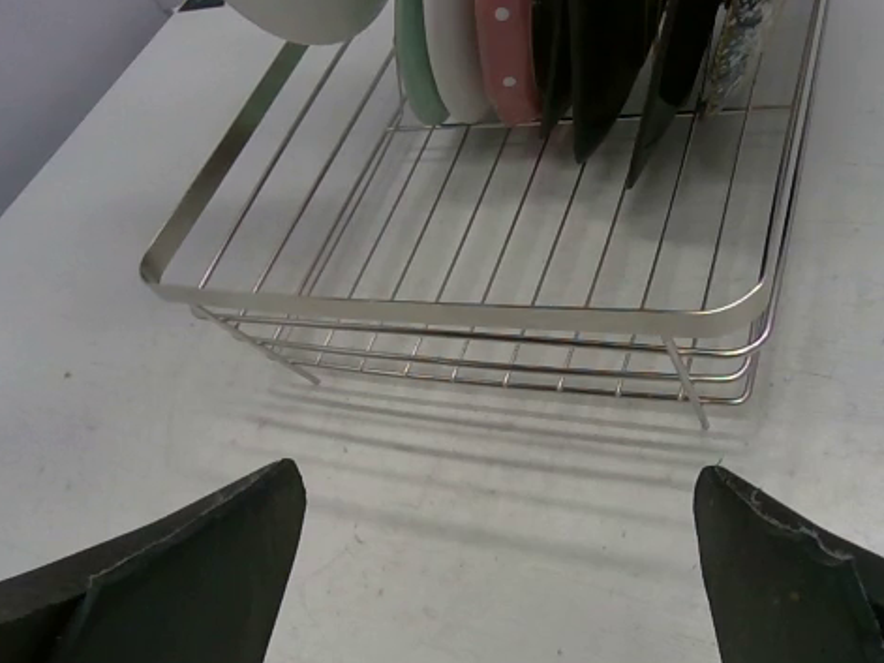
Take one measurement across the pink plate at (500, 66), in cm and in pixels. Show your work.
Physical span ≈ 2.6 cm
Opposite edges: (480, 32), (530, 30)
Span in pixels = sqrt((530 - 480)^2 + (32 - 30)^2) = 50 px
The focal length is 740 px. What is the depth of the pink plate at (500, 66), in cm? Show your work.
Depth = focal length * physical span / span in pixels = 740 * 2.6 / 50 = 38.5 cm
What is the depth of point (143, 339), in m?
0.526
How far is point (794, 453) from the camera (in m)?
0.326
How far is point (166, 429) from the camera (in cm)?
46.7
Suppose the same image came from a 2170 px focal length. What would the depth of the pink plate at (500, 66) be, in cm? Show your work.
Depth = focal length * physical span / span in pixels = 2170 * 2.6 / 50 = 112.8 cm
